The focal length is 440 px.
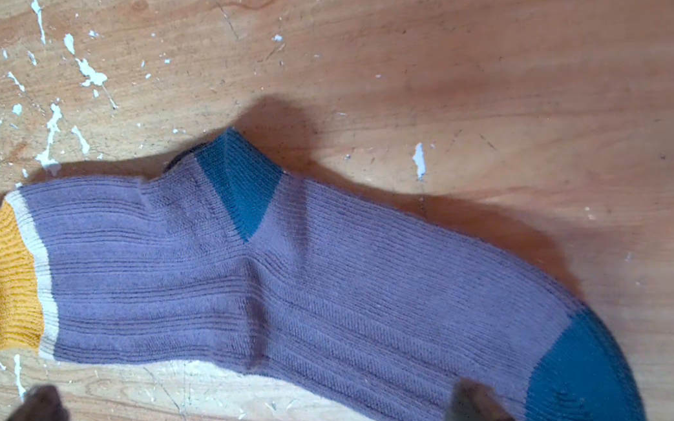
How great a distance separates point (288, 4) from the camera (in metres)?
0.17

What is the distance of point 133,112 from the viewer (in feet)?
0.65

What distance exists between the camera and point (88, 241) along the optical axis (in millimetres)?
207

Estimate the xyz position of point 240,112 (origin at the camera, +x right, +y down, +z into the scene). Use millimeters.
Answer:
(-44, -41, 187)

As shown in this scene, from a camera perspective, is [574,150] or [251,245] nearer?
[574,150]

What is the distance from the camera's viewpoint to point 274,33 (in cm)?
17.5

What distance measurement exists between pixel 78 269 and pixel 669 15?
0.857 feet

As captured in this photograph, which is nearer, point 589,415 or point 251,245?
point 589,415

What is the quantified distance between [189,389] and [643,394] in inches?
7.36

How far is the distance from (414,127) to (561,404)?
102mm

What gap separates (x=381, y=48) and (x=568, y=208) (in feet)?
0.28

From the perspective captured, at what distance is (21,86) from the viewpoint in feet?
0.68

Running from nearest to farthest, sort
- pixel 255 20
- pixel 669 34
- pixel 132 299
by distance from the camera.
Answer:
pixel 669 34 < pixel 255 20 < pixel 132 299

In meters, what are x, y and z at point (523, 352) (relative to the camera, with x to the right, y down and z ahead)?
(0.063, 0.045, 0.174)

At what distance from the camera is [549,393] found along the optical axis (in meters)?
0.17

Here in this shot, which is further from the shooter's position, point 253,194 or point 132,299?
point 132,299

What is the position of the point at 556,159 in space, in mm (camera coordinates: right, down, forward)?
(74, -18, 167)

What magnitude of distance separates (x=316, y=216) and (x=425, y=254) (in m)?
0.04

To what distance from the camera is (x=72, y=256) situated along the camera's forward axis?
0.21 meters

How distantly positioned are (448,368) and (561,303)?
51mm

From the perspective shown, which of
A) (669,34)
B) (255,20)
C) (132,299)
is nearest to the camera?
(669,34)

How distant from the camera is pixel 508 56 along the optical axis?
0.533 feet

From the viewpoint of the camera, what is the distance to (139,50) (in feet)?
0.62
